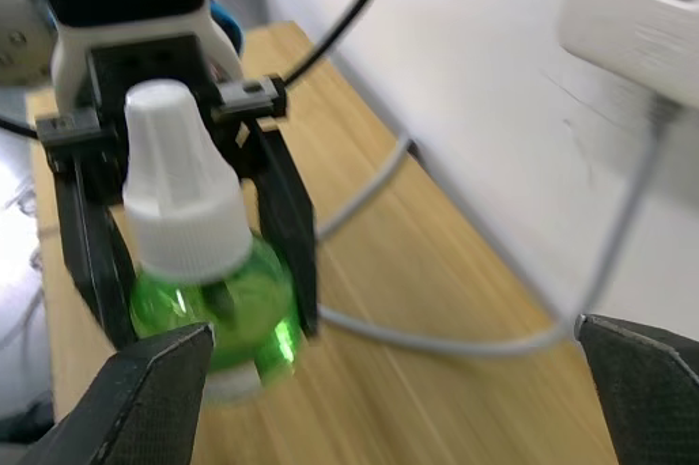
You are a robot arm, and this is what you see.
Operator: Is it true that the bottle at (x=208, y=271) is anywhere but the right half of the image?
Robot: yes
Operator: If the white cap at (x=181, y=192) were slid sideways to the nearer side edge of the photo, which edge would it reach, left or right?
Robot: left
